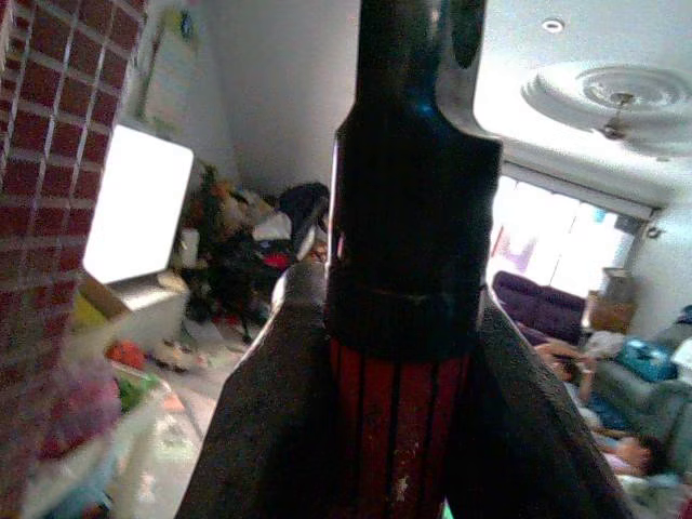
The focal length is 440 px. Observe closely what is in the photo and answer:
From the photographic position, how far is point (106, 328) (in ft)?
3.200

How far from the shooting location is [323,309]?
0.068 m

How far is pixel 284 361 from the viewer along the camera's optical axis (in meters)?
0.061

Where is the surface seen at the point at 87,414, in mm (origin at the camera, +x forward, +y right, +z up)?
(864, -512, -306)

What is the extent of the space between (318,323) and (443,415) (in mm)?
22

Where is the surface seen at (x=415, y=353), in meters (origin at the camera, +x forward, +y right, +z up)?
(0.058, 0.009, -0.012)

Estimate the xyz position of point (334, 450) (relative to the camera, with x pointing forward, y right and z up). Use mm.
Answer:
(62, -2, -27)

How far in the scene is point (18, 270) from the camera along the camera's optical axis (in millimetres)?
466

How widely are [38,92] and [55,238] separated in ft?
0.551

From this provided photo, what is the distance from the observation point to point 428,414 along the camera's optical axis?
0.199 ft

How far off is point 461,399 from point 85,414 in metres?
1.000

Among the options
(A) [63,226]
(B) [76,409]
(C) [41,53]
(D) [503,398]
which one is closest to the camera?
(D) [503,398]

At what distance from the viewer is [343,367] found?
0.201 ft

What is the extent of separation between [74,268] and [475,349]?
1.978ft

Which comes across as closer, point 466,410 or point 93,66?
point 466,410

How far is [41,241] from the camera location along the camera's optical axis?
1.570 feet

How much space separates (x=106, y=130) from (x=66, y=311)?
0.802ft

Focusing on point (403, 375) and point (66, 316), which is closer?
point (403, 375)

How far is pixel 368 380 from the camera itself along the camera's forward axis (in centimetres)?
6.0

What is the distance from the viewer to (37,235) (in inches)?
18.45

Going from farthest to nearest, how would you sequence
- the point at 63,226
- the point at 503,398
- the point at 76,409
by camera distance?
the point at 76,409 > the point at 63,226 > the point at 503,398

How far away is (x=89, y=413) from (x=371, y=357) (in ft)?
3.287

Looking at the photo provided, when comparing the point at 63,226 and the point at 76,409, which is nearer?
the point at 63,226
